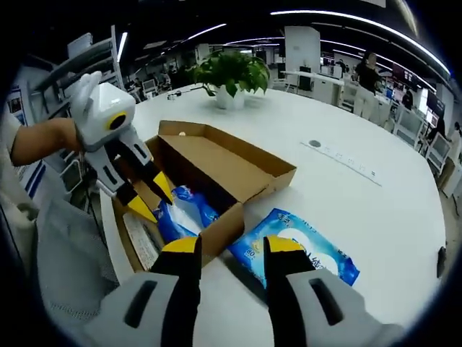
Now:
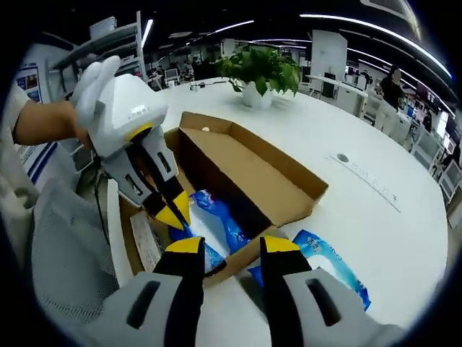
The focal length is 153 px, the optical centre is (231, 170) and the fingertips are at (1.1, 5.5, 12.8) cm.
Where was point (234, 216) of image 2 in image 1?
[210, 203]
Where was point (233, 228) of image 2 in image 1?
[209, 213]
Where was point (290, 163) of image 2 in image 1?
[260, 154]
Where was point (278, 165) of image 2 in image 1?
[248, 157]
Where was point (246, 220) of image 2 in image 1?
[218, 203]
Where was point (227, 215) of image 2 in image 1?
[203, 203]
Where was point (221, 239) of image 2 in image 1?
[200, 223]
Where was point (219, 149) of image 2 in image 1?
[195, 149]
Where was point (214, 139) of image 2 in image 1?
[190, 142]
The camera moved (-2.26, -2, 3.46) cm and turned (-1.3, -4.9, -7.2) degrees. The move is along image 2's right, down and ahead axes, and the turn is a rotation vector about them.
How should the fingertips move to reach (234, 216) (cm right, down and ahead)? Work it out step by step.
Same point in image 1: (210, 203)
Lens distortion: small
With the camera's turn undone = (210, 203) rotated by (1.3, 4.9, 7.2) degrees = (220, 197)
Shift in y = 197 - 216 = -19 px
Pixels from centre = 197 - 170 = 27 px
Depth = (focal length * move down - pixels from centre * move ahead) / shift = (153 * (-2) - 27 * 3.46) / (-19) = (-306 - 93.42) / (-19) = -399.42 / (-19) = 21.0 cm
Right of the camera ≈ 0.4 cm
Down from the camera ≈ 6.5 cm
Offset = (right, down, depth) - fingertips = (0.4, 6.5, 21.0) - (1.1, 5.5, 12.8) = (-0.7, 1.0, 8.2) cm
Would closing now pinch that exact spot? no
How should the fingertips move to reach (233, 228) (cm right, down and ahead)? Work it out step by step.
Same point in image 1: (209, 213)
Lens distortion: too large to triangulate
Depth ≈ 19.0 cm
Right of the camera ≈ 0.2 cm
Down from the camera ≈ 7.6 cm
Offset = (right, down, depth) - fingertips = (0.2, 7.6, 19.0) - (1.1, 5.5, 12.8) = (-0.9, 2.1, 6.2) cm
Would closing now pinch that exact spot? no
